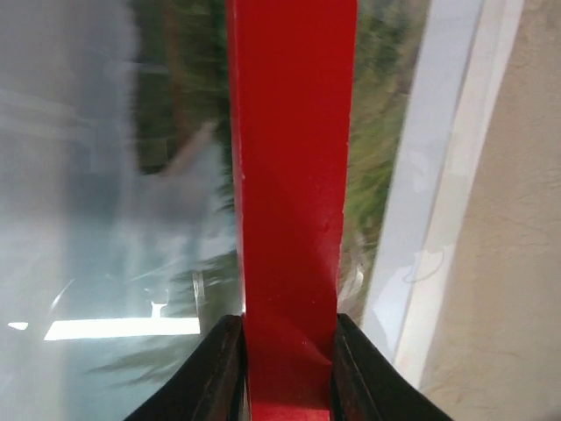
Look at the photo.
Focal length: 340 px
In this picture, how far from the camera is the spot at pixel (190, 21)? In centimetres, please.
about 10.9 centimetres

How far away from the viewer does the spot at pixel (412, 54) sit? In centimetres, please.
about 14.1 centimetres

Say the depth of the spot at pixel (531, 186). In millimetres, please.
about 199 millimetres

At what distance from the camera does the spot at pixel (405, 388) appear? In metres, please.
about 0.055 metres

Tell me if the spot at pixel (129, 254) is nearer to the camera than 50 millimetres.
no

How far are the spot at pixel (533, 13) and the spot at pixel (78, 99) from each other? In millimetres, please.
about 203 millimetres

